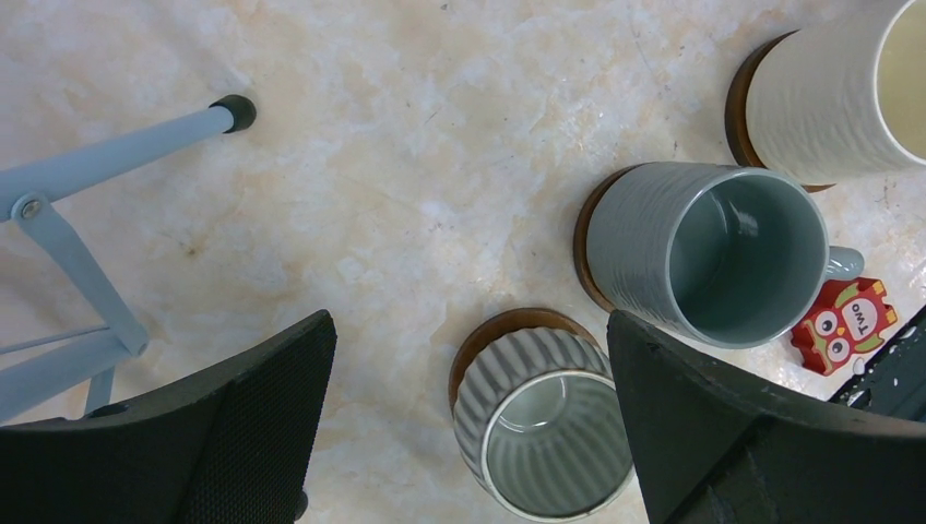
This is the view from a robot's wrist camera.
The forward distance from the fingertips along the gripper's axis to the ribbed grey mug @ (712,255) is 12 centimeters.
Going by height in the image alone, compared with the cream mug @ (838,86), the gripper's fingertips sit lower.
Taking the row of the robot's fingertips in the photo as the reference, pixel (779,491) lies below it.
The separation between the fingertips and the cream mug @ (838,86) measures 24 centimeters.
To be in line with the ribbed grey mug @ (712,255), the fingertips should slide 16 centimeters to the right.
